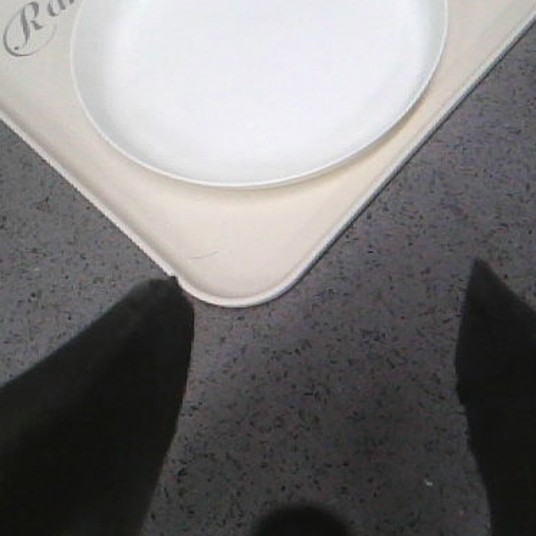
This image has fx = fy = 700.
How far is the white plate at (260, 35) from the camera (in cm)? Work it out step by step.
Real size ≈ 18.4 cm
Opposite edges: (74, 35), (444, 35)
Size in the image = 444 − 74 = 370 px
Distance = focal length × real size ÷ size in the image = 700 × 18.4 ÷ 370 = 34.8 cm
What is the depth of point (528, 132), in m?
0.320
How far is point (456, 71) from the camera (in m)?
0.337
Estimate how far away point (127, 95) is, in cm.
35.0
